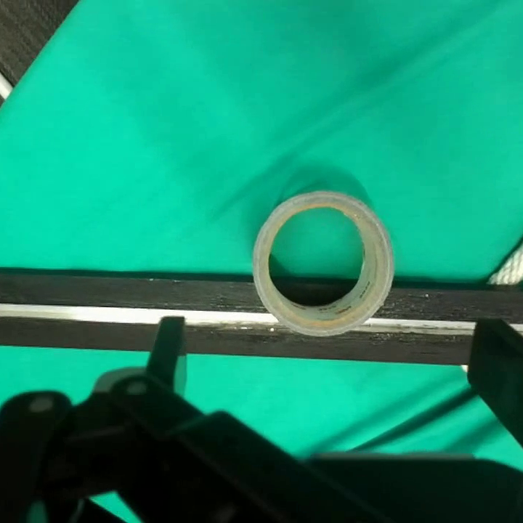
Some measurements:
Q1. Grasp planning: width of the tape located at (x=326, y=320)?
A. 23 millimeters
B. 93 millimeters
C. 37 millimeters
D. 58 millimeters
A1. B

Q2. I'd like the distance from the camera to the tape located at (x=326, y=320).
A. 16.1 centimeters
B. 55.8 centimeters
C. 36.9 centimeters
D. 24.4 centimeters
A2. C

